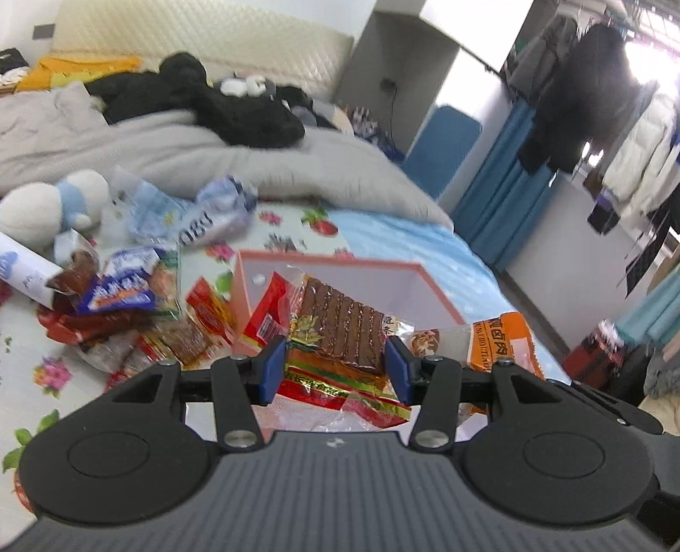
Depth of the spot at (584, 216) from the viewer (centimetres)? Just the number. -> 165.0
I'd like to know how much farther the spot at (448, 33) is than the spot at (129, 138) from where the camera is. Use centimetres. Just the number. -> 78.7
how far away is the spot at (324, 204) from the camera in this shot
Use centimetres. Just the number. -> 81.4
